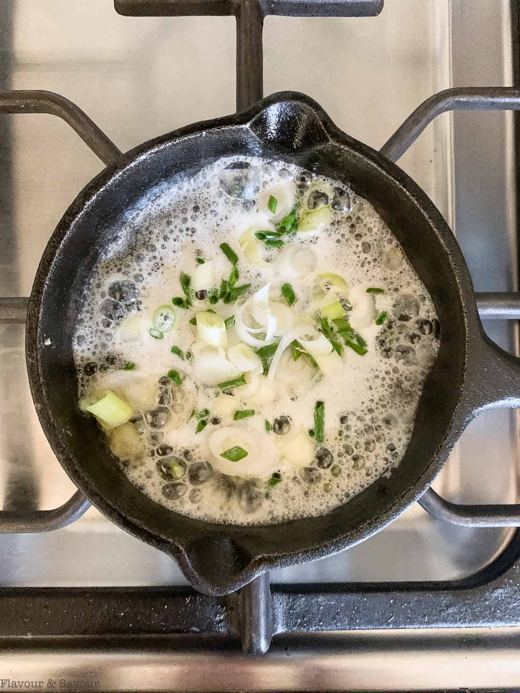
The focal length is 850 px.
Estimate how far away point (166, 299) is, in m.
0.328
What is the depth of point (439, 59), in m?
0.358
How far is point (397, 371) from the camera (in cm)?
32.8
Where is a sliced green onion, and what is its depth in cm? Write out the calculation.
Pixel: (107, 408)
Endpoints: (83, 398), (130, 418)
Size in pixels = √((130 - 83)² + (418 - 398)²) = 51 px
Physical size ≈ 1.9 cm
Depth = focal length · physical size / size in pixels = 850 · 1.9 / 51 = 31.7 cm
